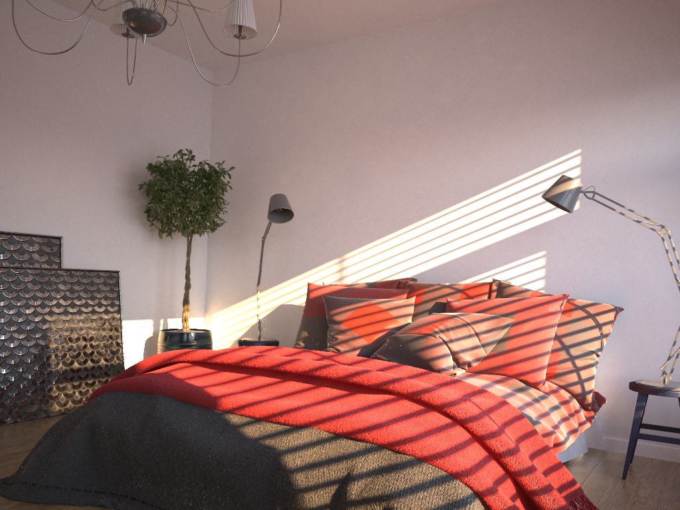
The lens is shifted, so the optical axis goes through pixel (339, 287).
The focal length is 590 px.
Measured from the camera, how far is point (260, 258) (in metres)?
4.81

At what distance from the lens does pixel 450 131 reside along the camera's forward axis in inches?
165

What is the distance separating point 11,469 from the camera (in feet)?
9.52

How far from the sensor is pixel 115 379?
300 centimetres

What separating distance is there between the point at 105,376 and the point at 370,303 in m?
2.08

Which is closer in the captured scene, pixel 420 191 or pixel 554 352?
pixel 554 352

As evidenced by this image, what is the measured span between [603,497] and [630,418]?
3.08 feet

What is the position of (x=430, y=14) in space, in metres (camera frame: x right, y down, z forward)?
(0.65, -1.95, 4.20)

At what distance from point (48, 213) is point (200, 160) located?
157 centimetres

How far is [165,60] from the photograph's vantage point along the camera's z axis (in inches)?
198

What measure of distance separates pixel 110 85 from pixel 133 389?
2.96 m

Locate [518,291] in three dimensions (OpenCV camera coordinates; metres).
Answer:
(1.10, 0.03, 3.64)

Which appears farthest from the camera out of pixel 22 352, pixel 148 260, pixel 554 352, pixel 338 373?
pixel 148 260

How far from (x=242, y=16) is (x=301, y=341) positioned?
6.61 feet

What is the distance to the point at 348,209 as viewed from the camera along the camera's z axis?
466cm

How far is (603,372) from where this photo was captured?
362 cm

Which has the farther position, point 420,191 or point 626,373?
point 420,191

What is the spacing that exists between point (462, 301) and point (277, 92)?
262 cm

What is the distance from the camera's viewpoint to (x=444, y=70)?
423 cm

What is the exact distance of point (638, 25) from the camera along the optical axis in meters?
3.54

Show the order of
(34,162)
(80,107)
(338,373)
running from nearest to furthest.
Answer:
(338,373) < (34,162) < (80,107)

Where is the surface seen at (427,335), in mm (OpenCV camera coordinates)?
(463, 256, 3115)

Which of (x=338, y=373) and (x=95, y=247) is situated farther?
(x=95, y=247)
